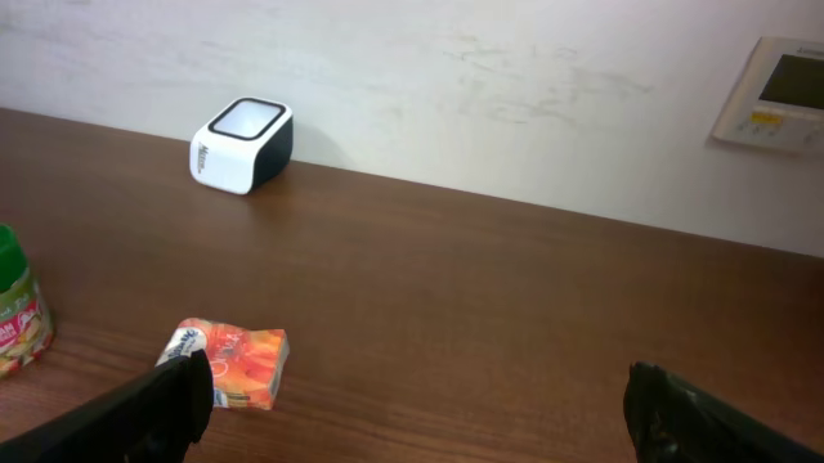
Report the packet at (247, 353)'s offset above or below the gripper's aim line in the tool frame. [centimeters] Down 11.7 centimetres
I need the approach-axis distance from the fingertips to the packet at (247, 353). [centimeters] About 14.4 centimetres
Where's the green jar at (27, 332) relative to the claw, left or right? Left
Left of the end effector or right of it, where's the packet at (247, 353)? Left
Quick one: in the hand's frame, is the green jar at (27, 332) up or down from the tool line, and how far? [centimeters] Down 10.1 centimetres
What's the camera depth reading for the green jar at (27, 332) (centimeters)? About 26.8 centimetres
